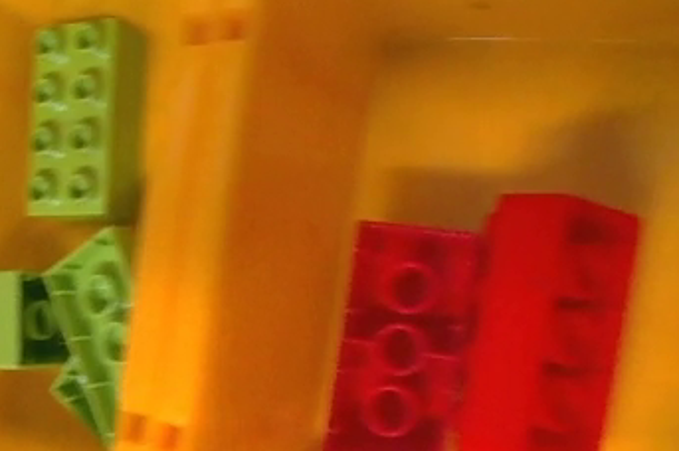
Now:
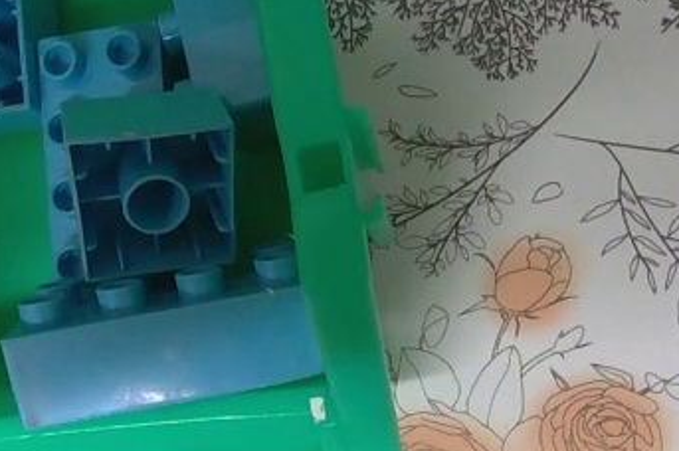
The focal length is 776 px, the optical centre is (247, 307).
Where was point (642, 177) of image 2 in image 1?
out of view
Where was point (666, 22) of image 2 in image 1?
out of view
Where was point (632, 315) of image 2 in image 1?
out of view
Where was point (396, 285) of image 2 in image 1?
out of view
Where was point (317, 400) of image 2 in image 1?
out of view
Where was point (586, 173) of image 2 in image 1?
out of view
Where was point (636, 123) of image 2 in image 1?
out of view
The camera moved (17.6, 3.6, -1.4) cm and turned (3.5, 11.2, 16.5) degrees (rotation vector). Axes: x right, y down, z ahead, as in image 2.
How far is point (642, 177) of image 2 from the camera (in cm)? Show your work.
Match in image 1: out of view, so can't triangulate
Depth ~ 17.3 cm
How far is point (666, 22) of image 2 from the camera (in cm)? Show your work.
Match in image 1: out of view, so can't triangulate
Depth ~ 17.2 cm
